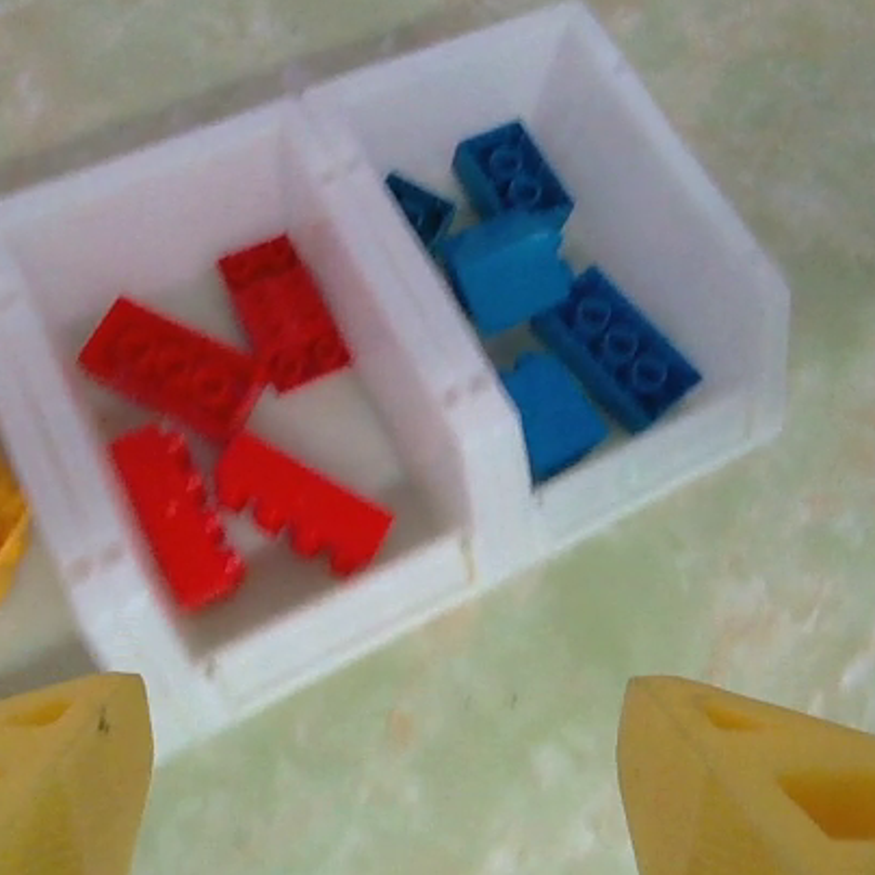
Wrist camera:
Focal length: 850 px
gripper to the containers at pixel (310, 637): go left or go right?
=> left
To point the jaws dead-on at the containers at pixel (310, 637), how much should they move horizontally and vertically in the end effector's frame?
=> 2.4 cm left, 13.0 cm down
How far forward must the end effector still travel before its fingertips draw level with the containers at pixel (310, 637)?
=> approx. 13.4 cm
